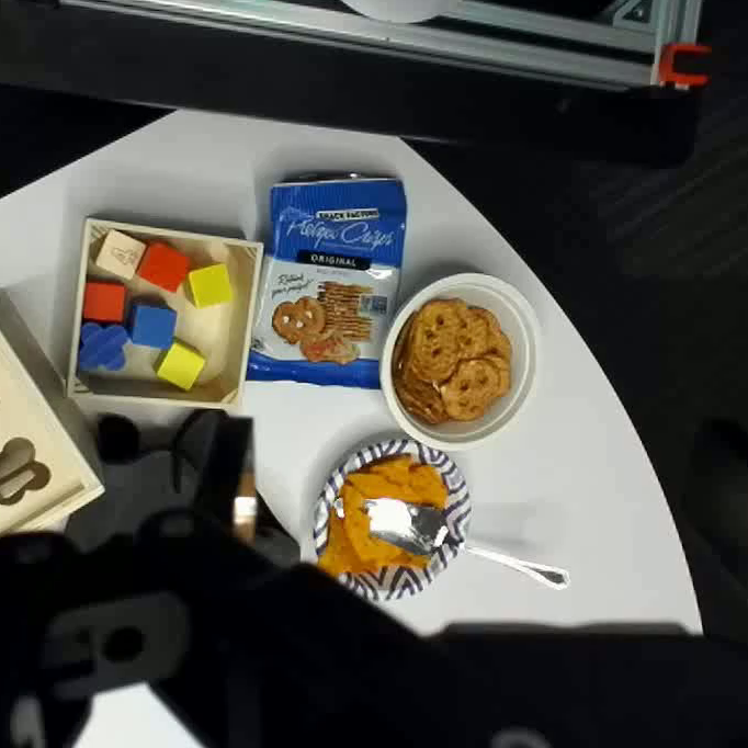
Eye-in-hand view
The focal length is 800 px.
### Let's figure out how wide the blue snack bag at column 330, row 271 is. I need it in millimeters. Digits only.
119

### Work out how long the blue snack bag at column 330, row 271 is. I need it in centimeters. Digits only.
17.3

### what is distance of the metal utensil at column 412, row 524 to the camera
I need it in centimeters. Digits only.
74.2

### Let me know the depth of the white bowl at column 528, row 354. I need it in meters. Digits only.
0.716

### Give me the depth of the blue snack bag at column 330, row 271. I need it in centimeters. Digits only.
67.4

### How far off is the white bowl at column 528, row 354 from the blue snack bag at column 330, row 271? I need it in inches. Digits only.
7.6

